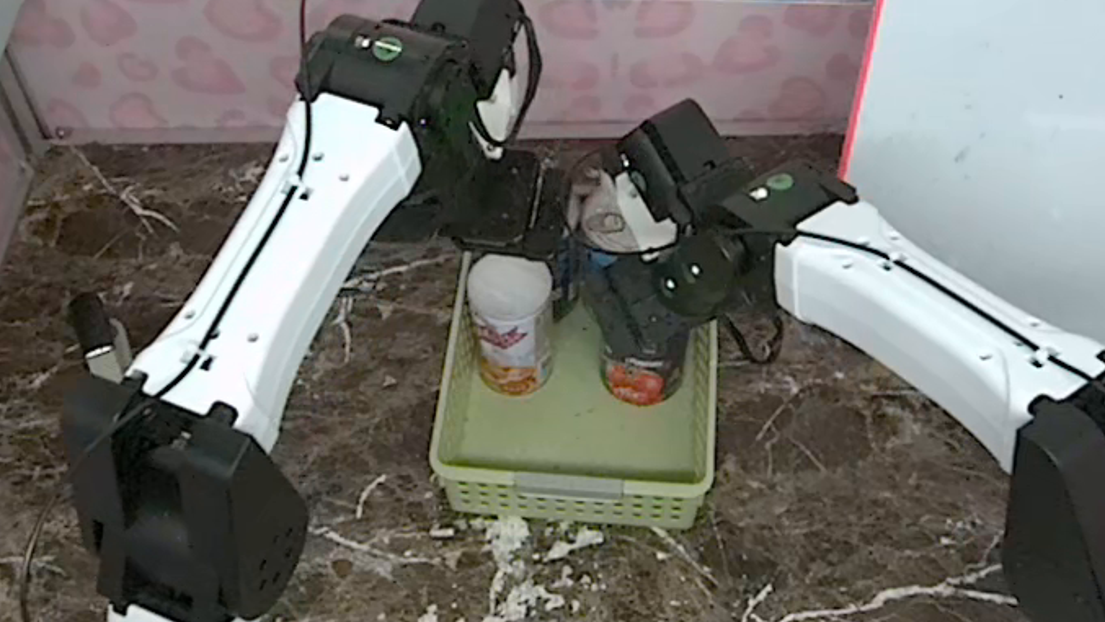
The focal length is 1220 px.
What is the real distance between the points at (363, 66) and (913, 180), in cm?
49.3
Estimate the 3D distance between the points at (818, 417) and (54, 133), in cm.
82.3
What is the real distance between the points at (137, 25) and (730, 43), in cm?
58.1
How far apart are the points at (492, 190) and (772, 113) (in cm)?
55.0
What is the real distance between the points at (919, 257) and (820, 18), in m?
0.582
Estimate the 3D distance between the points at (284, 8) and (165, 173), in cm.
20.6
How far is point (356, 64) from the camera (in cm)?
63.6
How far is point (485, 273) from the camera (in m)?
0.969
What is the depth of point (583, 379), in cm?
104.7
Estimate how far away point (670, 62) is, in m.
1.210
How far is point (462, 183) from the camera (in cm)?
74.7
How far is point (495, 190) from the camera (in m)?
0.795
